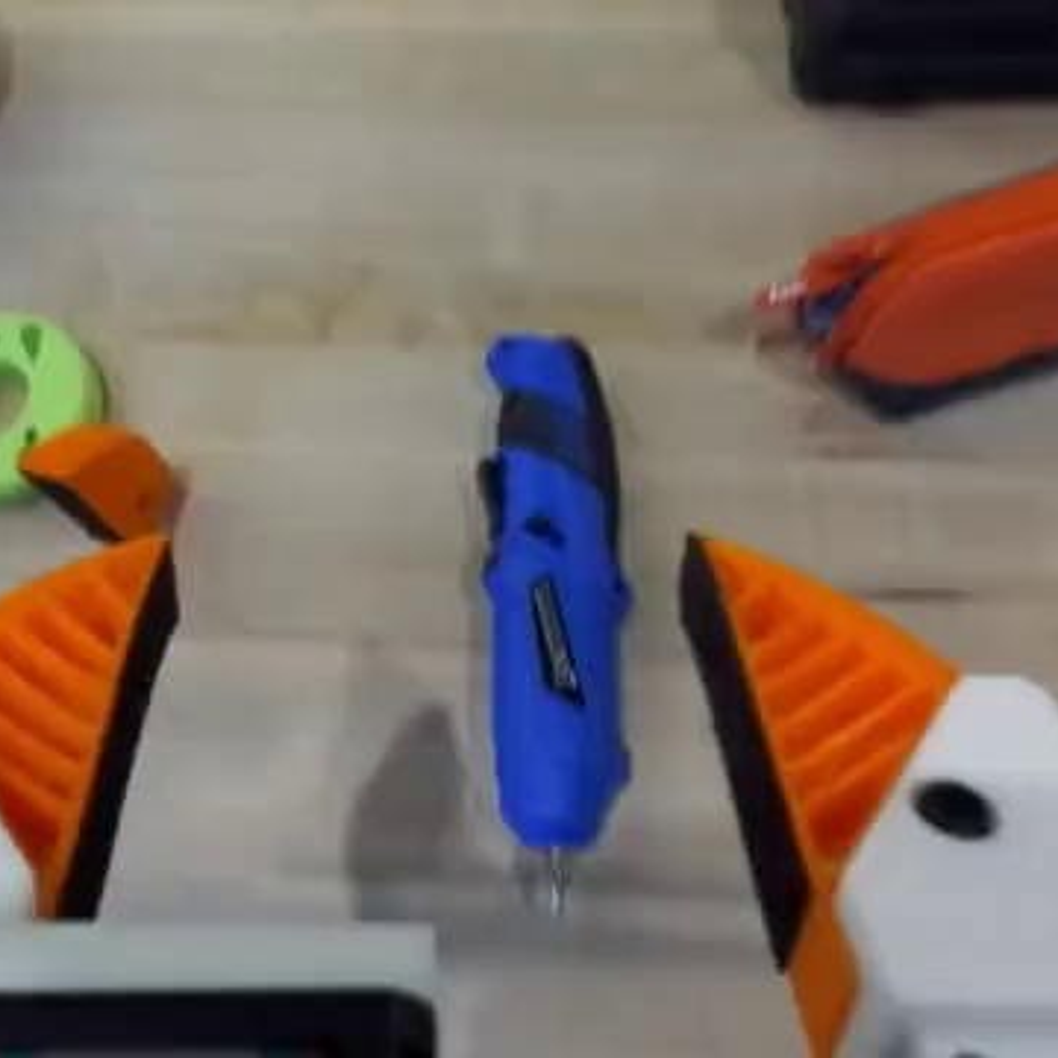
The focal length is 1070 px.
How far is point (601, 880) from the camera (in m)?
0.398
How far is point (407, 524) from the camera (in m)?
0.447
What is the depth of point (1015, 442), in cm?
44.5
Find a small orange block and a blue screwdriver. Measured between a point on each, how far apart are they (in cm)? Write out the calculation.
Small orange block: pixel (104, 480), depth: about 39.3 cm
Blue screwdriver: pixel (553, 615), depth: about 38.7 cm
Difference in the image plane: about 17.1 cm
Depth difference = 39.3 - 38.7 = 0.6 cm
Distance = sqrt(difference in the image plane^2 + depth difference^2) = sqrt(17.1^2 + 0.6^2) = 17.1 cm
